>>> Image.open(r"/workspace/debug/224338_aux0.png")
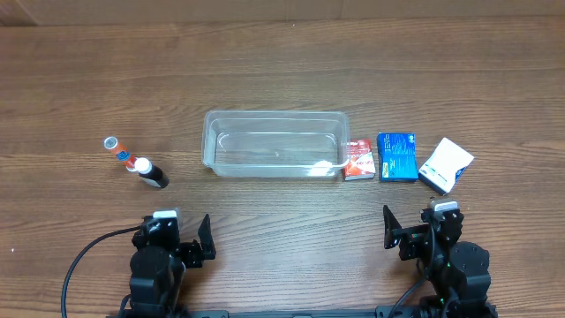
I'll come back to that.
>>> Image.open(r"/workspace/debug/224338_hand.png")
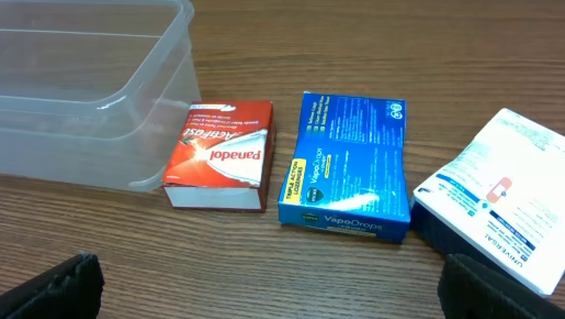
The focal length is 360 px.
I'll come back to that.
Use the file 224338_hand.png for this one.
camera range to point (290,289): 8.8 inches
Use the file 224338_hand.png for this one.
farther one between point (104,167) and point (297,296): Point (104,167)
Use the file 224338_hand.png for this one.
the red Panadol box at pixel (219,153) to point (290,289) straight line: 4.0 inches
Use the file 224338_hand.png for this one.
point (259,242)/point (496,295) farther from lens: Point (259,242)
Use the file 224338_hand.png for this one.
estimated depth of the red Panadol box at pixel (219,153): 9.9 inches
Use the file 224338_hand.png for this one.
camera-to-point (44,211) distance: 10.6 inches
